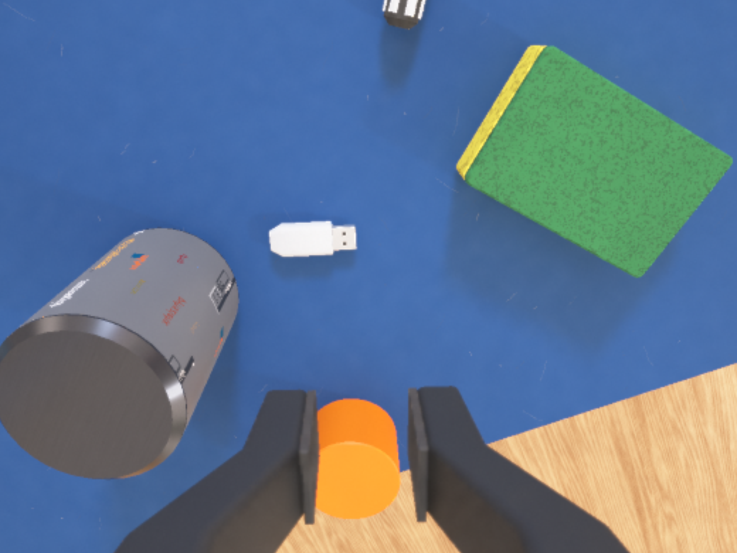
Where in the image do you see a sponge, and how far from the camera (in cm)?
(590,160), 25.7 cm

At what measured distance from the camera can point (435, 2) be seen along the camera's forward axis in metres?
0.26

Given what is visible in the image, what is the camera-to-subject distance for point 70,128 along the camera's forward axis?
27.7 centimetres

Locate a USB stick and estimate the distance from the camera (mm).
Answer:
[311, 238], 291 mm

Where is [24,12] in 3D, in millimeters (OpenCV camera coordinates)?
(-156, -120, 258)

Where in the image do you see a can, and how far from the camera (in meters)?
[118,358], 0.201 meters

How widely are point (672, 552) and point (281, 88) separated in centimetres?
163.2

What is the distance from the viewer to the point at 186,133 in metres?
0.28

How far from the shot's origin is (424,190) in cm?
29.2

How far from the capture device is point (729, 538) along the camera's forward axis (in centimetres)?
143.9

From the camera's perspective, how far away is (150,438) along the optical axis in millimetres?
214

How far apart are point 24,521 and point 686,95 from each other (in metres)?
0.46

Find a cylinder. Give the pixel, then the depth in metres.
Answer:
(356,460), 0.305 metres

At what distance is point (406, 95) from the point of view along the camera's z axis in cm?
27.4

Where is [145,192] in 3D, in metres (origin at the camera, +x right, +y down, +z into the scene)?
(-0.114, -0.043, 0.290)

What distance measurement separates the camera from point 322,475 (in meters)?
0.31
